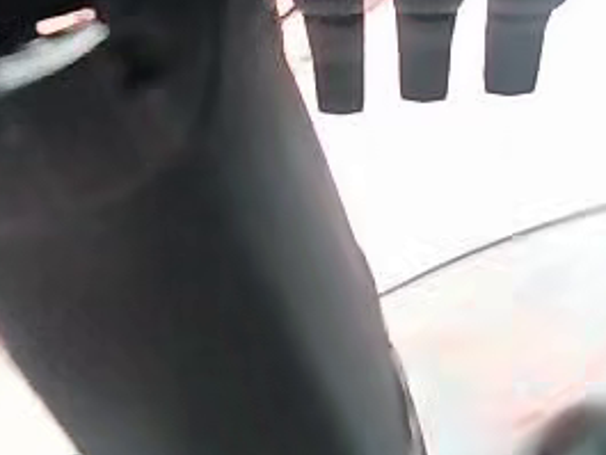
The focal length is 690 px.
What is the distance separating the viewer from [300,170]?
7.1 cm

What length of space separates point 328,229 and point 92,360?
28mm

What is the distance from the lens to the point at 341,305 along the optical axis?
82 mm

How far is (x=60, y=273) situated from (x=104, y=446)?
0.090 ft

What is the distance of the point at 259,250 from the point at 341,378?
0.024 meters

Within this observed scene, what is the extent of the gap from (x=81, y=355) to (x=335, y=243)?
29mm

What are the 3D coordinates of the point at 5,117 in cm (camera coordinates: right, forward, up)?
(-2.4, 5.9, 0.9)

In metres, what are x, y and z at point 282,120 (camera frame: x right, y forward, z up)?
(-0.002, 0.068, 0.011)

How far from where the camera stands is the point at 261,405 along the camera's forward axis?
0.082m

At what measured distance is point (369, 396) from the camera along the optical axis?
9.1cm

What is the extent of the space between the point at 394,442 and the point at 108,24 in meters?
0.070

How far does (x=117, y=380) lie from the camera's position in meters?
0.078

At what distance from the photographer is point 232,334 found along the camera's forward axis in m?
0.075

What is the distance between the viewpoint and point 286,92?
0.226 ft

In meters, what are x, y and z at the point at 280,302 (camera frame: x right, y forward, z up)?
(-0.002, 0.075, -0.008)

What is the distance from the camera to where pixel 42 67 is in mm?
57

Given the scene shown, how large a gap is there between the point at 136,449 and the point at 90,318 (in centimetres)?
2.1

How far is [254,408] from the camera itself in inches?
3.22
